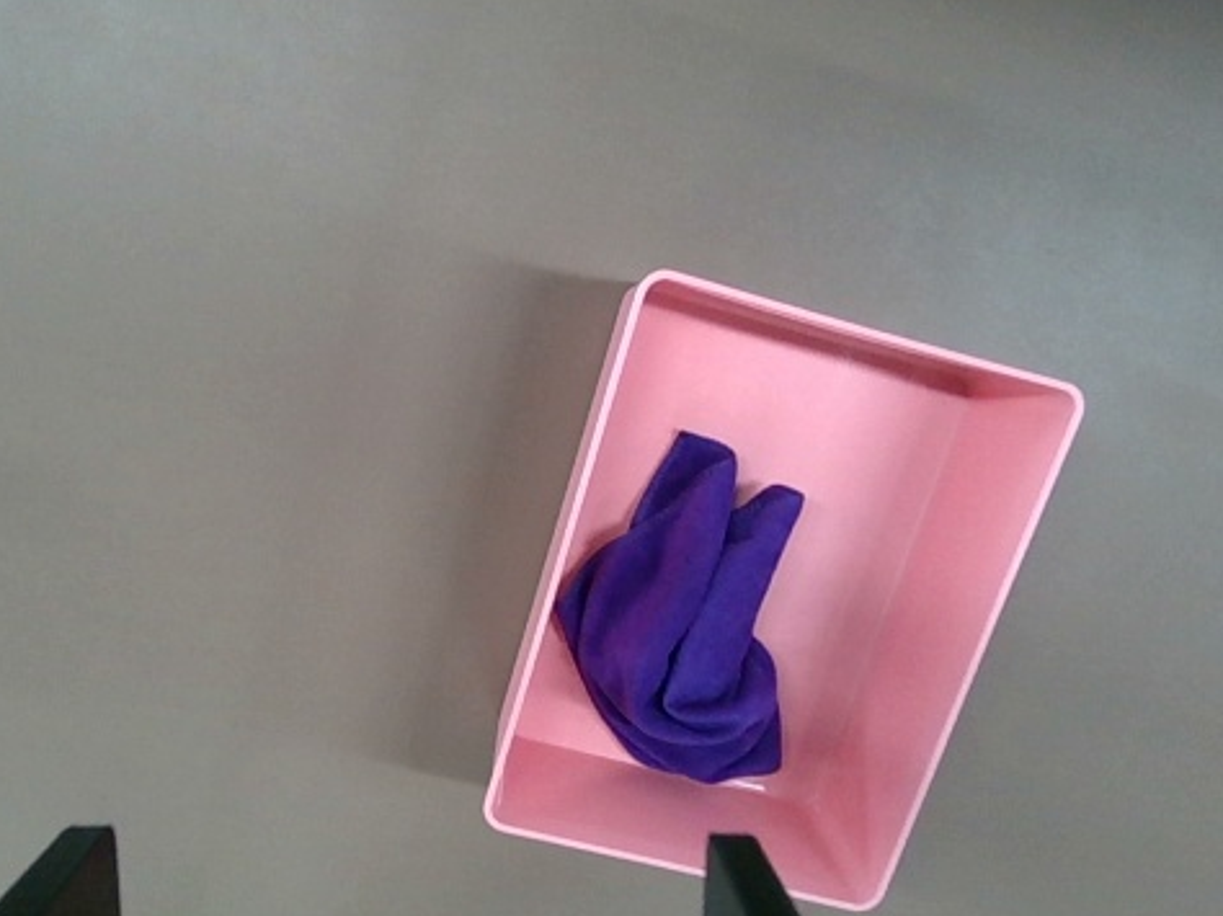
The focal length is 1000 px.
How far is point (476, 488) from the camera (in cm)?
62.2
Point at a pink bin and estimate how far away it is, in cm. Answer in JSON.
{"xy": [922, 450], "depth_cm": 61.4}
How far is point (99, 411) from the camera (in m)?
0.606
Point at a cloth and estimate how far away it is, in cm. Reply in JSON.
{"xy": [656, 615], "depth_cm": 58.5}
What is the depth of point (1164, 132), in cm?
57.2
